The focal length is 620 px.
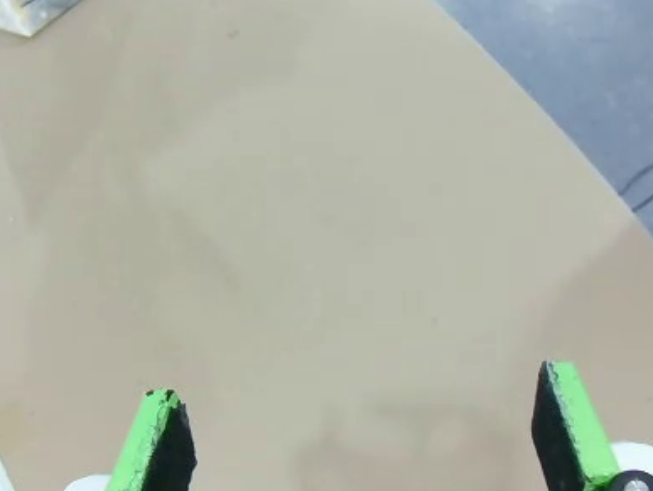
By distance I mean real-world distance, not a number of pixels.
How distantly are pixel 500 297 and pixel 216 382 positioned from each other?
21.8 centimetres

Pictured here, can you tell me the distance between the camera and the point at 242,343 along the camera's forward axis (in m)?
0.447

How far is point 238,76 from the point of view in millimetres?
529

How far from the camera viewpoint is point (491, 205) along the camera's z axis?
469 millimetres

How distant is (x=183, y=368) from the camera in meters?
0.444

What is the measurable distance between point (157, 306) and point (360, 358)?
0.161m

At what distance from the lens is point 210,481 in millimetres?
414

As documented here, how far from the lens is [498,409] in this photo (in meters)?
0.415

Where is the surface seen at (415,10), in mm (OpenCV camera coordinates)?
(85, -216, 539)

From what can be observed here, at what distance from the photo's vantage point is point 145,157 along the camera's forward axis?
20.04 inches

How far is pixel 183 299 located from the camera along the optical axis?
46.2 cm

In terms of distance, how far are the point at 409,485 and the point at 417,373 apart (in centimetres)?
7.9

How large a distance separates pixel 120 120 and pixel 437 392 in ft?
1.171

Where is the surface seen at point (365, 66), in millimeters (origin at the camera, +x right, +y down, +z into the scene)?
(35, -156, 521)

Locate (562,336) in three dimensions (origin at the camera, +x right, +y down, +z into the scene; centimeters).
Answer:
(17.4, 6.6, 42.7)

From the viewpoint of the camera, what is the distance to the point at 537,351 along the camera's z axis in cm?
42.5

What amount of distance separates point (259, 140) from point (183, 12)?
0.580 feet

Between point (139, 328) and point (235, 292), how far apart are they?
8.1 cm
